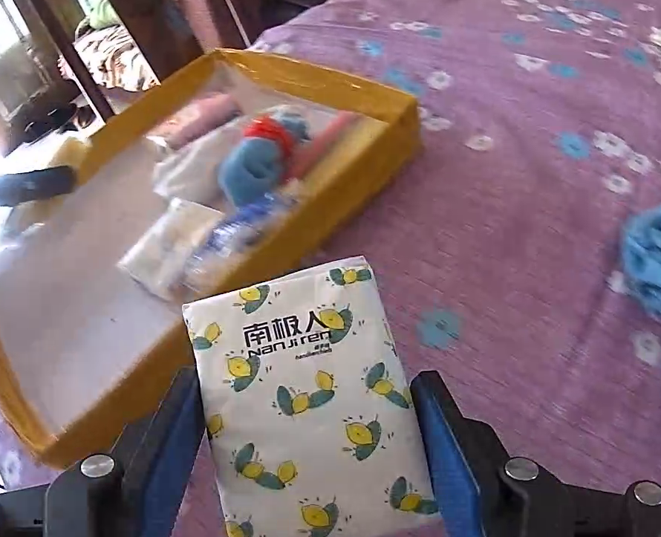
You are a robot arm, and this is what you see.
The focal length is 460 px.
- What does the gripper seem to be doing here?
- It seems to be moving a small patterned pack to or from an open box of items.
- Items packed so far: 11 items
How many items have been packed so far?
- So far, 11 items have been packed.
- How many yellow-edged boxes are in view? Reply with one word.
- One
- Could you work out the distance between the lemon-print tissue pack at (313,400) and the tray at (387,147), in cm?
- It's about 21.1cm.
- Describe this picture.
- A gripper holds a white pack with a yellow and green print above a purple flowered cloth, next to a yellow-edged box with several small items in it.
